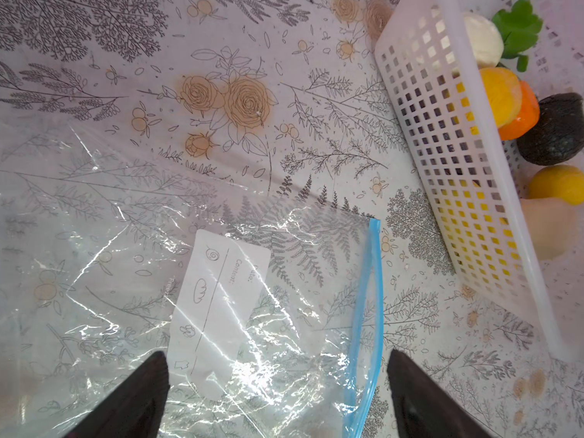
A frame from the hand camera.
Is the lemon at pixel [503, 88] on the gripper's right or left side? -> right
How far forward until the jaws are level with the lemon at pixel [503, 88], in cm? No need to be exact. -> 20
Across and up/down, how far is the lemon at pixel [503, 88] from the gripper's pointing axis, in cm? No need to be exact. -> right: 21, then up: 8
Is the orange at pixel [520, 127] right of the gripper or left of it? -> right
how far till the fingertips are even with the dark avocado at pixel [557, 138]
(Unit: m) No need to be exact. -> 0.24
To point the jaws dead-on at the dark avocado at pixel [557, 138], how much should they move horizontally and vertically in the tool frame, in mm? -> right: 320, then up: 33
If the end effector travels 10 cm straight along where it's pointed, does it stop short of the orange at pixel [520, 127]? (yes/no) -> yes
